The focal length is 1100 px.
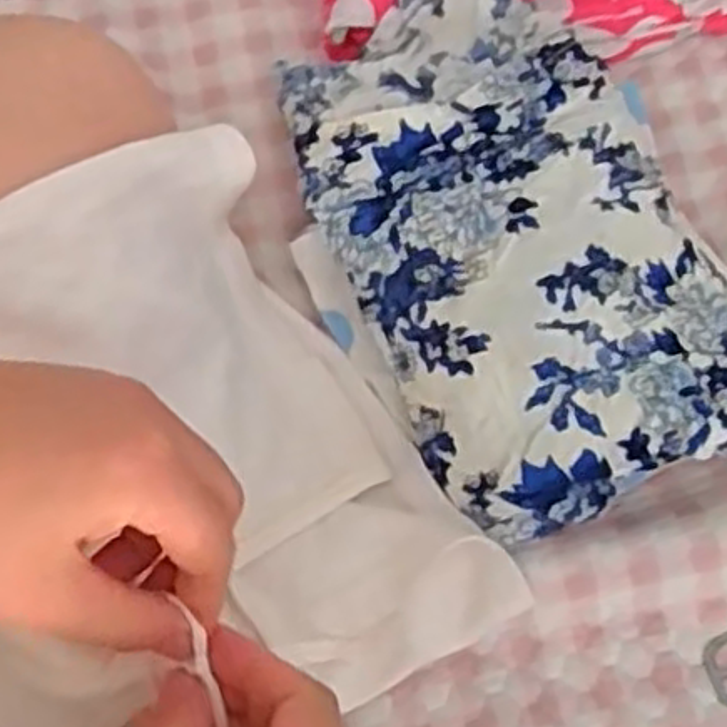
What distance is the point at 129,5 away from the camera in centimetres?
51.9

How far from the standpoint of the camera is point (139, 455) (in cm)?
28.6

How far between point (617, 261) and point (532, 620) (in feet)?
0.48

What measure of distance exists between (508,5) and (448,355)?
0.548ft

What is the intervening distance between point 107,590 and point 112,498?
3.3 centimetres

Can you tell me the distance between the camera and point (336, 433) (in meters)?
0.46

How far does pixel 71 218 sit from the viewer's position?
1.240 feet

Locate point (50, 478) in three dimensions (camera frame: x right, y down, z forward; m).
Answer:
(-0.080, 0.029, 0.277)

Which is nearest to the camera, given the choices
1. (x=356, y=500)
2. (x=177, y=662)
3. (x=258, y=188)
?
(x=177, y=662)

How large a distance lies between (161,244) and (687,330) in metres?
0.20

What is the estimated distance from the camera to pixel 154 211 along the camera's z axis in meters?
0.41

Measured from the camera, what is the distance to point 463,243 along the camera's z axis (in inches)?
16.92

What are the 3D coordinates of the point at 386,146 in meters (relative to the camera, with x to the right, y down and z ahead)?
(0.009, -0.089, 0.449)

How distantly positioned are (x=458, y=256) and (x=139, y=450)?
182 millimetres

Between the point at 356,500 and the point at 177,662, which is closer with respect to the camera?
the point at 177,662

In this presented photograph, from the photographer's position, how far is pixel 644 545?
1.467ft

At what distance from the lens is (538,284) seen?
41.6 cm

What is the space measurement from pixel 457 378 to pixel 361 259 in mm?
61

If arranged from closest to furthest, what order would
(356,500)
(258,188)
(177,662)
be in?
(177,662) < (356,500) < (258,188)

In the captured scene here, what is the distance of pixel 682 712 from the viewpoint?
17.70 inches

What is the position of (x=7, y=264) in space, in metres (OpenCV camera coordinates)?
(-0.119, -0.033, 0.359)

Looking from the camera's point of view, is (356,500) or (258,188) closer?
(356,500)
